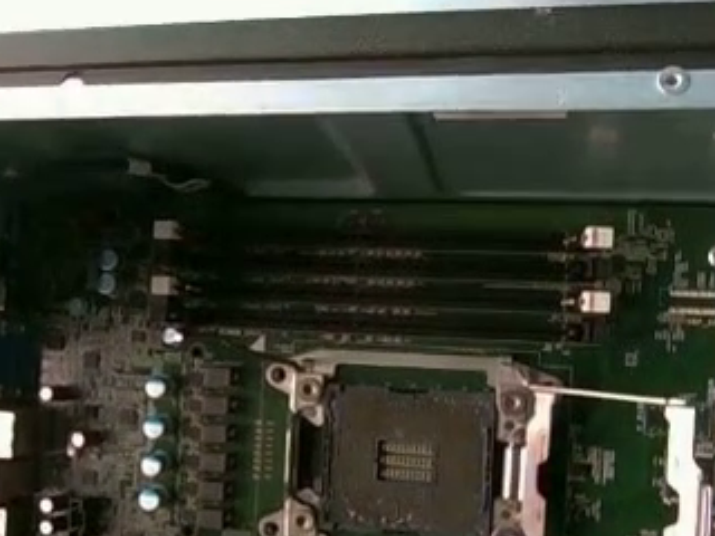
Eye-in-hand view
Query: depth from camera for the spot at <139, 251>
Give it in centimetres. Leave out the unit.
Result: 32.3
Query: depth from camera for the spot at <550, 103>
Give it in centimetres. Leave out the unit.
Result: 16.4
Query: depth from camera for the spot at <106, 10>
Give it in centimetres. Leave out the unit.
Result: 32.8
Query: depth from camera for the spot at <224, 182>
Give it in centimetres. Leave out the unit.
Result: 30.7
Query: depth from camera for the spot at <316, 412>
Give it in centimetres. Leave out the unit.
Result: 31.2
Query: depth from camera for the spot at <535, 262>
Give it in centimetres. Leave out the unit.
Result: 30.9
